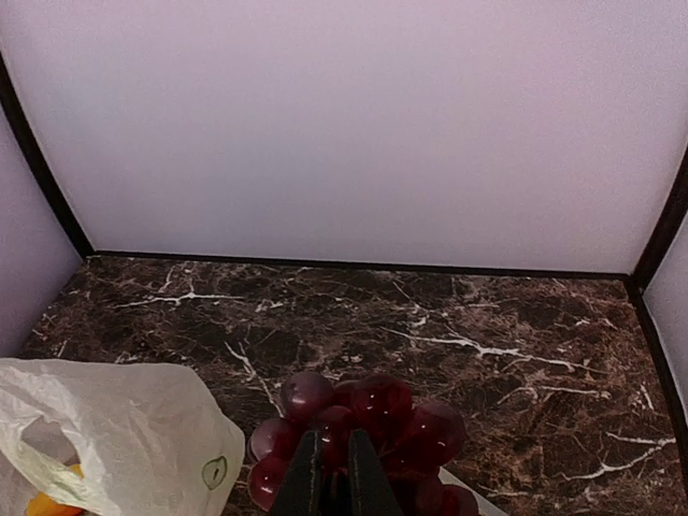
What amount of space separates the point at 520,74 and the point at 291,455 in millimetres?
470

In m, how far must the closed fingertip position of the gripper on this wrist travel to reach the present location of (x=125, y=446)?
0.169

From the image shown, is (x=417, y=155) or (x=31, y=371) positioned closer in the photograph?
(x=31, y=371)

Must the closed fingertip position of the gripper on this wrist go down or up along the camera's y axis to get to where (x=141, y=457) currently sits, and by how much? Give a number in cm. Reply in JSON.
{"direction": "down", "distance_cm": 7.3}

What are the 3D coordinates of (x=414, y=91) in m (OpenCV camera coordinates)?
(0.101, -0.211, 0.426)

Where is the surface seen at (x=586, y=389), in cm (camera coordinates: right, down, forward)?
(33.1, 17.2, 38.5)

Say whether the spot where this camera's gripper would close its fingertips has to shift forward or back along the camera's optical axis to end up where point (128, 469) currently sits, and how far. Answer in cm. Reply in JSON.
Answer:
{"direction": "forward", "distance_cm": 7.8}

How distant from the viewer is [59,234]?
0.693 m

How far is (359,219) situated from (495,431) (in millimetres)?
366

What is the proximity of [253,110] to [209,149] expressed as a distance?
106 millimetres

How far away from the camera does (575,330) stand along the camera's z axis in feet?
1.489

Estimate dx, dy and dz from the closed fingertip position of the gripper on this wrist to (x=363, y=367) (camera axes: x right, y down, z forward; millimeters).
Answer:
(38, 89, 372)

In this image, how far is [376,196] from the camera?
541 mm

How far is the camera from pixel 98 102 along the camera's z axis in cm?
50.3

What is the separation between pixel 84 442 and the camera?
16.3cm

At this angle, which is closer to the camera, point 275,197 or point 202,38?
point 202,38

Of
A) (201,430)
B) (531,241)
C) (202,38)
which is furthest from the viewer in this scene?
(531,241)

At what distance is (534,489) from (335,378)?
0.926 feet

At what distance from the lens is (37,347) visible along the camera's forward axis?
0.531 meters

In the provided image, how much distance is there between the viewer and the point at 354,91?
0.442 meters

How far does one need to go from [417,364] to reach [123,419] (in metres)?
0.360

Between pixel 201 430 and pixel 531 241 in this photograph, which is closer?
pixel 201 430

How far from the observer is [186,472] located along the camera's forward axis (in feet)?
0.876

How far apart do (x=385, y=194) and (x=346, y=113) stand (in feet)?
0.443

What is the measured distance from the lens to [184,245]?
2.294 ft

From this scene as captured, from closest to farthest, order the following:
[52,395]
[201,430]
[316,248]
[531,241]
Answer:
[52,395], [201,430], [531,241], [316,248]

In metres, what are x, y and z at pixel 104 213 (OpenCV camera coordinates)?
(-0.493, -0.097, 0.683)
